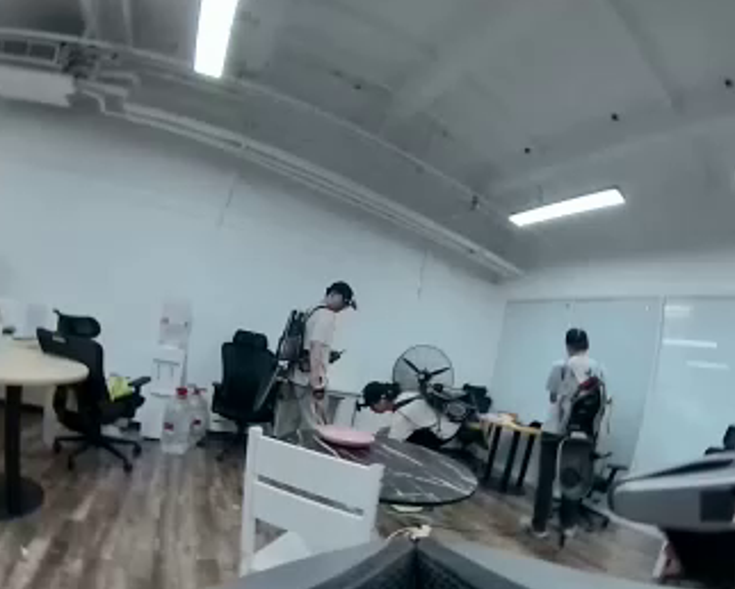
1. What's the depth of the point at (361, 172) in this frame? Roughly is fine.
about 3.9 meters
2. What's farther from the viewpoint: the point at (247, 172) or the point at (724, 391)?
the point at (247, 172)
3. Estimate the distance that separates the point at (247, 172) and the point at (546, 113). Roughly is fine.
about 3.0 meters
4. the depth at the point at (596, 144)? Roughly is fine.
about 2.9 meters
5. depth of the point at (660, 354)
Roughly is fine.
about 2.6 meters
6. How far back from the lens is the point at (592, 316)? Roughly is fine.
about 3.4 meters
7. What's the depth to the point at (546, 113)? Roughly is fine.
about 3.0 meters
